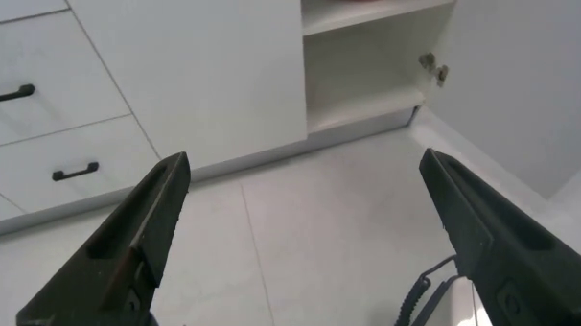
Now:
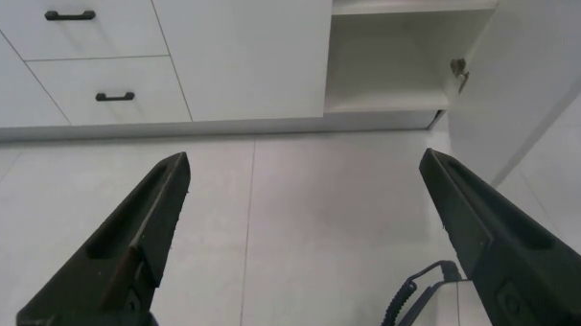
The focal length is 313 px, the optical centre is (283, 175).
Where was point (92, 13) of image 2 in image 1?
[30, 88]
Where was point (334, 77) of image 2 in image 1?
[305, 94]
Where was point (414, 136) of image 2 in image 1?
[397, 136]
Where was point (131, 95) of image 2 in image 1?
[95, 165]
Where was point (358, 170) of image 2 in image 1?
[354, 184]
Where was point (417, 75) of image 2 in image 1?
[385, 75]
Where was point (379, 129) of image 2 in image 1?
[361, 137]
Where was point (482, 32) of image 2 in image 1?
[448, 24]
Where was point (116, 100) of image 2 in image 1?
[78, 175]
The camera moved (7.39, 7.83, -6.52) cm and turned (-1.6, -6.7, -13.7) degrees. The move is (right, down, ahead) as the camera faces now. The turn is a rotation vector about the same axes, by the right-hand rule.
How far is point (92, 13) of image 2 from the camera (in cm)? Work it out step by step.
In image 1: (30, 88)
Lens distortion: small
Without the rotation = (30, 88) rotated by (1.6, 6.7, 13.7) degrees = (109, 36)
Parallax in y = 36 - 13 = 23 px
Pixels from centre = 36 - 175 = -139 px
Depth = (focal length * move down - pixels from centre * move ahead) / parallax = (313 * 7.83 - (-139) * (-6.52)) / 23 = (2450.79 - 906.28) / 23 = 1544.51 / 23 = 67.2 cm
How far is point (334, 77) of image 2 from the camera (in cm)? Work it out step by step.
In image 1: (305, 94)
Lens distortion: small
Without the rotation = (305, 94) rotated by (1.6, 6.7, 13.7) degrees = (362, 95)
Parallax in x = 362 - 334 = 28 px
Pixels from centre = 362 - 283 = 79 px
Depth = (focal length * move right - pixels from centre * move ahead) / parallax = (313 * 7.39 - 79 * (-6.52)) / 28 = (2313.07 - (-515.08)) / 28 = 2828.15 / 28 = 101.0 cm
